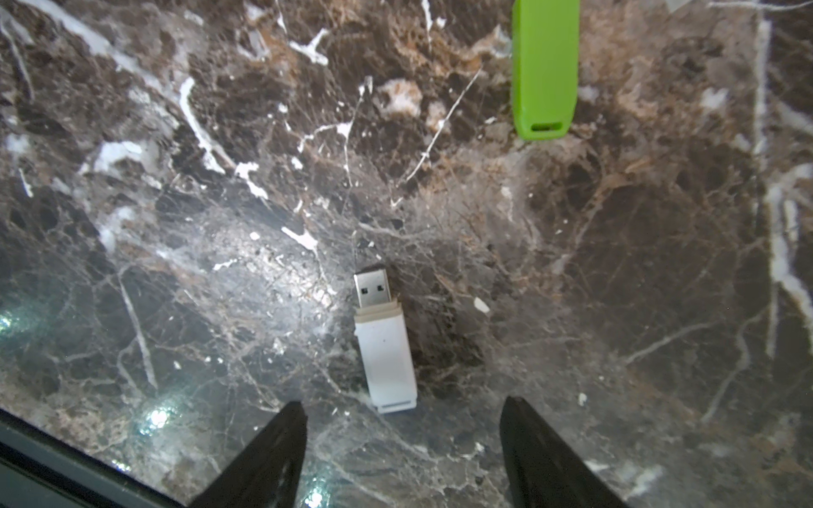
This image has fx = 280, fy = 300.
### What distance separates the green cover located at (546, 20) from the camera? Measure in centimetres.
8.9 centimetres.

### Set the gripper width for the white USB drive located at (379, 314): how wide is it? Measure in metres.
0.018 metres.

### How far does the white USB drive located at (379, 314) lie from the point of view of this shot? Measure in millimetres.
105 millimetres.

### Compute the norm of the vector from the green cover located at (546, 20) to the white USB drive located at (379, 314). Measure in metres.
0.106 metres.

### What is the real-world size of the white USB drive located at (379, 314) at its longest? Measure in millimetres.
54 millimetres.

